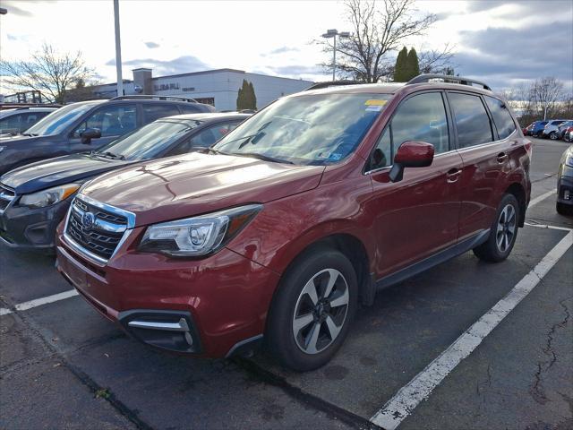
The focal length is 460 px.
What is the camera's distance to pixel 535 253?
214 inches

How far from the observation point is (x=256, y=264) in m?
2.39

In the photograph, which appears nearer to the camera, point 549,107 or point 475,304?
point 475,304

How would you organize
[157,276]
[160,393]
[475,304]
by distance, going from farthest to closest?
[475,304] > [160,393] > [157,276]

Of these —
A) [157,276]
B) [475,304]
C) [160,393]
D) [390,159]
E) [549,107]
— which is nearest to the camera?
[157,276]

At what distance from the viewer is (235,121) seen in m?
6.07

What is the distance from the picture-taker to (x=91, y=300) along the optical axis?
2721 mm

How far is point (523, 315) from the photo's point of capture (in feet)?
12.3

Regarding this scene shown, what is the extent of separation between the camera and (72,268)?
2871 mm

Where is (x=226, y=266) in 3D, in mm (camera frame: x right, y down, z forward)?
(-305, 260, 2312)

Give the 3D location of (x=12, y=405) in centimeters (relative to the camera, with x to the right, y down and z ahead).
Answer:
(-157, 109, 263)

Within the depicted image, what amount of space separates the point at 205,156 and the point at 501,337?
2637 millimetres

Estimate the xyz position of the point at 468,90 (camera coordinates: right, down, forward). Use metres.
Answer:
(1.75, -1.20, 4.40)

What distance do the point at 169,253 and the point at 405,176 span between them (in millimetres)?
1802

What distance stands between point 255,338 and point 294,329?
266 mm

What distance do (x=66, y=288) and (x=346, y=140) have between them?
3.01m

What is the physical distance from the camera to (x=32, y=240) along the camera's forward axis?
14.7 feet

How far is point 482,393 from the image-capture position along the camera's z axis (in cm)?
271

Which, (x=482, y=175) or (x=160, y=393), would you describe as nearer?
(x=160, y=393)

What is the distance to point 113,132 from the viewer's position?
7.01 metres

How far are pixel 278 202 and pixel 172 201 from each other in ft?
1.90

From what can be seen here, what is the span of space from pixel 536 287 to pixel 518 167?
126 cm
